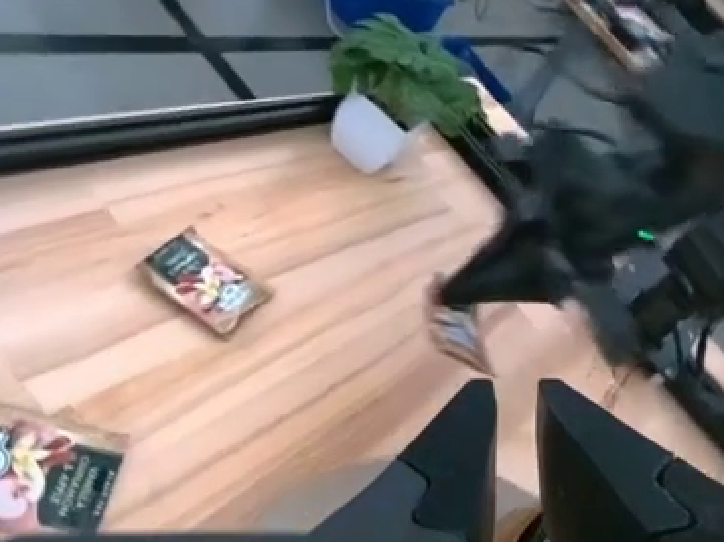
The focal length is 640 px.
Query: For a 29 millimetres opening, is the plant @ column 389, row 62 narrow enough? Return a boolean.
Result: False
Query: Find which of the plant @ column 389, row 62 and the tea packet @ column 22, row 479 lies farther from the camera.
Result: The plant
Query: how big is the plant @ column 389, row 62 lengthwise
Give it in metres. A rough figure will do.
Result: ~0.14 metres
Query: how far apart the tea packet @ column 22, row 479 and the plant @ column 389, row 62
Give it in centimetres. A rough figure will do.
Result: ~40 centimetres
